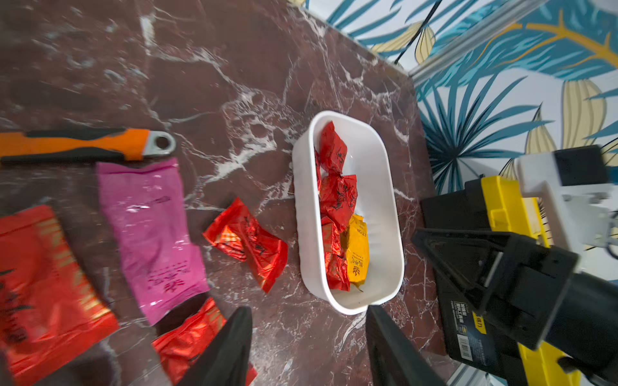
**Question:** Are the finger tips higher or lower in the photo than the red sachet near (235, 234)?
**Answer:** lower

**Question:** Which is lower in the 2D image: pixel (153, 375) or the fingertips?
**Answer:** pixel (153, 375)

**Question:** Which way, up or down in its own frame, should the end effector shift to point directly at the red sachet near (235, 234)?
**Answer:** down

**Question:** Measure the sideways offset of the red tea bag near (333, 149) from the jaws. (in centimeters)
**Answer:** 3.6 centimetres right

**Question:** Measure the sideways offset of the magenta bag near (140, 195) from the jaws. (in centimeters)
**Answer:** 13.4 centimetres left

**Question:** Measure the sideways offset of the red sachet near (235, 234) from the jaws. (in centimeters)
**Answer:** 8.1 centimetres left

